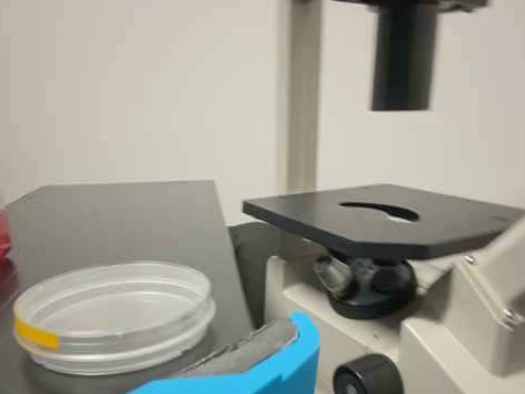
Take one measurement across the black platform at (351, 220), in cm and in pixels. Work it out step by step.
True span: about 18.8 cm
Opposite edges: (257, 218), (508, 225)
Span in the image = sqrt((508 - 257)^2 + (225 - 218)^2) = 251 px
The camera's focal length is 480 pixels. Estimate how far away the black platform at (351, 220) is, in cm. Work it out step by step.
Depth = focal length * true span / span in the image = 480 * 18.8 / 251 = 36.0 cm
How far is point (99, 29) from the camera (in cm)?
99.7
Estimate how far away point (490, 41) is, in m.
0.94
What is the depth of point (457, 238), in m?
0.31
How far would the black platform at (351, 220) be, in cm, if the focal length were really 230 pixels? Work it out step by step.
Depth = focal length * true span / span in the image = 230 * 18.8 / 251 = 17.2 cm
